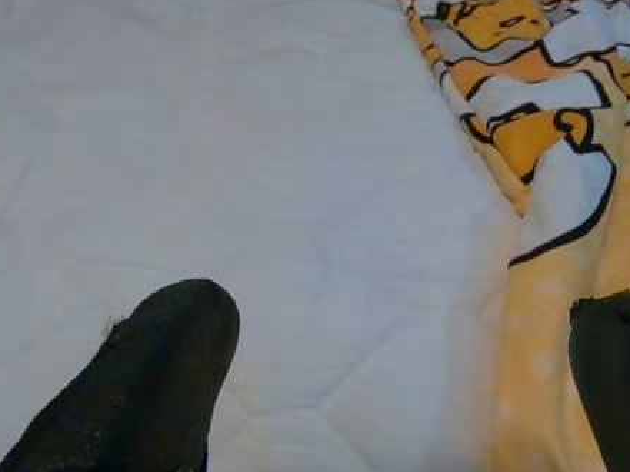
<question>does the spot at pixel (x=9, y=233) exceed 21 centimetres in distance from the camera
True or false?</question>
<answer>true</answer>
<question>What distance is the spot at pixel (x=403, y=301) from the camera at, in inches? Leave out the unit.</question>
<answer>13.5</answer>
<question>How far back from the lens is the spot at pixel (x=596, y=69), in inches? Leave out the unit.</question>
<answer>16.9</answer>
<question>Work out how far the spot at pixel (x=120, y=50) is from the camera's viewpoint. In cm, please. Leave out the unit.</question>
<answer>63.5</answer>
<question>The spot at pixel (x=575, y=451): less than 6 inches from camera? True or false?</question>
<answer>false</answer>
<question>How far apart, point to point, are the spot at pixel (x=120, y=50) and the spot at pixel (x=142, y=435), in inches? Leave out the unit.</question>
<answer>25.0</answer>
